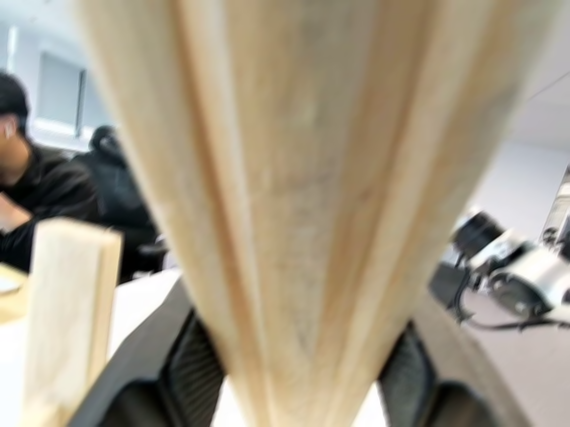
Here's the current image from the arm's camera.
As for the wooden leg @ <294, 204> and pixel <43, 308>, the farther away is pixel <43, 308>.
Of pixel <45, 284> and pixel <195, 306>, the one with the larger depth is pixel <45, 284>.
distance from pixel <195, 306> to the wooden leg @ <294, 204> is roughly 35 millimetres
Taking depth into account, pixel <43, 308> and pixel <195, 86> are 180 millimetres apart.
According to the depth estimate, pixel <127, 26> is 34 millimetres from the camera.
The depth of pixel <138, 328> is 60 millimetres.
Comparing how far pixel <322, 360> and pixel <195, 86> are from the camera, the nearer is pixel <195, 86>.
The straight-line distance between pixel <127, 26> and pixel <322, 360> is 69 millimetres.
